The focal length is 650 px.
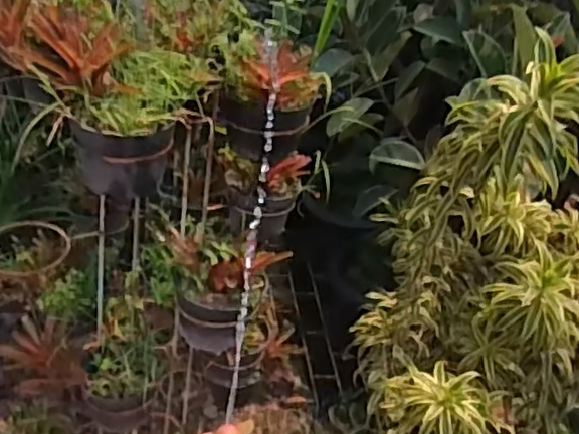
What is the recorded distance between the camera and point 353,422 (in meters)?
1.608

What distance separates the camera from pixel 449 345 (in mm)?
1621

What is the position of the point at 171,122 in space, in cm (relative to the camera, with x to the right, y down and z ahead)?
(-15.5, -12.4, 85.9)

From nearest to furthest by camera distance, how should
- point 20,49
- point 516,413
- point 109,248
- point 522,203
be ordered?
point 20,49 < point 109,248 < point 522,203 < point 516,413

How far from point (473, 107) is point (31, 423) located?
1051mm

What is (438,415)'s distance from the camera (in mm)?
1369

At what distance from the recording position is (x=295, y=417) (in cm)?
202.3

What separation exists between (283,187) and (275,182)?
1.9cm

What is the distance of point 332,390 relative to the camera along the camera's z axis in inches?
88.91

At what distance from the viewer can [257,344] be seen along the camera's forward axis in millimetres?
1271

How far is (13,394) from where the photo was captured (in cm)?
190.1

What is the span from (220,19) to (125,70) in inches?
11.50

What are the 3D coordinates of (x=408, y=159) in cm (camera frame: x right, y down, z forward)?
(33.6, -16.1, 184.2)

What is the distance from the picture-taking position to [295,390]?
2173 mm

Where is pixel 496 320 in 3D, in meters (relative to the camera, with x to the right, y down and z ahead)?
(0.489, 0.247, 1.526)

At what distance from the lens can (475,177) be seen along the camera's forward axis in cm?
120.5

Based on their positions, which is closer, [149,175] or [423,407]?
[149,175]

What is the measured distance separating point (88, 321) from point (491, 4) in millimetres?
1413

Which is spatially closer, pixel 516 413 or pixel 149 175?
pixel 149 175

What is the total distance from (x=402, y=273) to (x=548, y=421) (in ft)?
1.985

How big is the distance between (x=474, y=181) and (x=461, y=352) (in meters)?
0.561

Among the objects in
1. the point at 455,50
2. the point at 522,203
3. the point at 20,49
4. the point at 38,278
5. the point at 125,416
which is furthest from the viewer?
the point at 455,50

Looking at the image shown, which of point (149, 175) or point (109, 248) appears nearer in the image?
point (149, 175)
